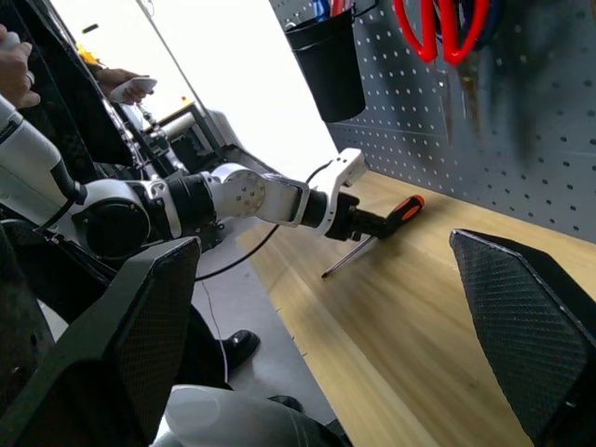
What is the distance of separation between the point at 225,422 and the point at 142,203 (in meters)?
0.24

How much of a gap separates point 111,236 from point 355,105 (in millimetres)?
320

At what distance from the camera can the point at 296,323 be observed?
0.47 metres

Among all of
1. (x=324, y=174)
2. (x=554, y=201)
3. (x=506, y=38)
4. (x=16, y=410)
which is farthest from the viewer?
(x=324, y=174)

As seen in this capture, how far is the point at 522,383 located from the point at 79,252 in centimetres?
37.0

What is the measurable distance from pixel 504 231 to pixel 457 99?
0.16m

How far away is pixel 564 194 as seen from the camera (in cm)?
34.4

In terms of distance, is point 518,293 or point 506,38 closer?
point 518,293

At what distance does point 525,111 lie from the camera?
1.071 ft

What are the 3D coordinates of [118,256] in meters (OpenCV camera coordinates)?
(-0.164, 0.033, 0.343)

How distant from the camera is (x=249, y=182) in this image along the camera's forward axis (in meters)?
0.41

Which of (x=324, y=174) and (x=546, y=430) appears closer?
(x=546, y=430)

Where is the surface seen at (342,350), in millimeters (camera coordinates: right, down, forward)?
(53, 140, 399)

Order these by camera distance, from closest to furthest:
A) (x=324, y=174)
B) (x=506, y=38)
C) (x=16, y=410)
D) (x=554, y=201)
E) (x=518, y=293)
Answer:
(x=16, y=410) < (x=518, y=293) < (x=506, y=38) < (x=554, y=201) < (x=324, y=174)

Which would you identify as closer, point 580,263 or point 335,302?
point 580,263

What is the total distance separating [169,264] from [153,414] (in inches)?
1.16

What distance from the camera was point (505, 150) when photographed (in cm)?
37.6

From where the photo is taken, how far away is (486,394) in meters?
0.29

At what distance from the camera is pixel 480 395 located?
0.29 m

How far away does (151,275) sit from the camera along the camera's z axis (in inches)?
2.87

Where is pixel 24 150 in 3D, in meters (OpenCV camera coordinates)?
(-0.206, -0.055, 0.277)

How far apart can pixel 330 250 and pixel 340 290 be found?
3.78 inches

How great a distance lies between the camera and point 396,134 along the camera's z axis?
55.1 cm
